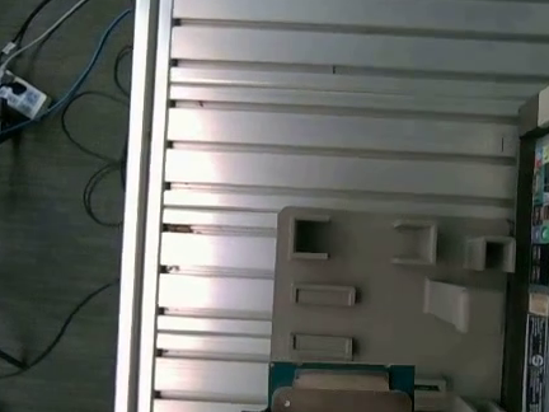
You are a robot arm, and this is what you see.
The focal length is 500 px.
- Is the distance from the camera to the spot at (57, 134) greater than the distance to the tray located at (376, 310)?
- Yes
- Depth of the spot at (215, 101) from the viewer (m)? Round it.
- 0.49 m
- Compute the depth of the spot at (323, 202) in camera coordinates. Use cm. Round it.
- 48 cm
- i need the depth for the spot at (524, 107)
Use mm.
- 441 mm
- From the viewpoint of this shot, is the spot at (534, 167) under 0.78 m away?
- Yes
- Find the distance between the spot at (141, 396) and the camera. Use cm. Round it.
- 47 cm
